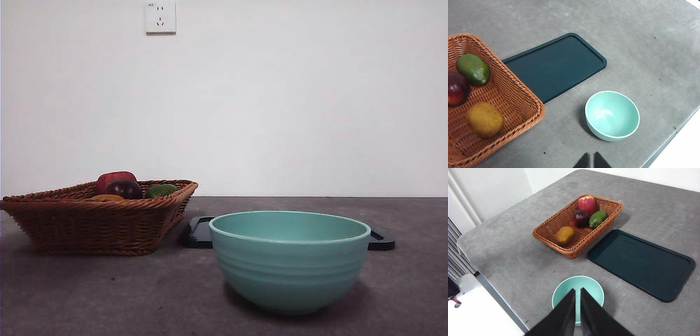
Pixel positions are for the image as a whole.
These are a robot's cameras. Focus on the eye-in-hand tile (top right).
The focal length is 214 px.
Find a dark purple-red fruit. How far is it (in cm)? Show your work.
Location: (452, 88)
Edges: (453, 72), (453, 107)
Size in the image = 107 - 72 = 35 px
True size ~ 6.7 cm
Depth = focal length * true size / size in the image = 214 * 6.7 / 35 = 41.0 cm
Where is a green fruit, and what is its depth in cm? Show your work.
Location: (473, 69)
Edges: (461, 55), (486, 82)
Size in the image = sqrt((486 - 461)**2 + (82 - 55)**2) = 37 px
True size ~ 7.5 cm
Depth = focal length * true size / size in the image = 214 * 7.5 / 37 = 43.4 cm
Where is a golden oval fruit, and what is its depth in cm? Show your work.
Location: (483, 118)
Edges: (474, 104), (495, 134)
Size in the image = sqrt((495 - 474)**2 + (134 - 104)**2) = 37 px
True size ~ 6.8 cm
Depth = focal length * true size / size in the image = 214 * 6.8 / 37 = 39.3 cm
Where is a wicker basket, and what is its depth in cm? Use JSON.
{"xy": [527, 104], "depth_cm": 43.6}
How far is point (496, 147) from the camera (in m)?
0.361
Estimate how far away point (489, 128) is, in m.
0.391
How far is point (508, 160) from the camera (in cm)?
41.1
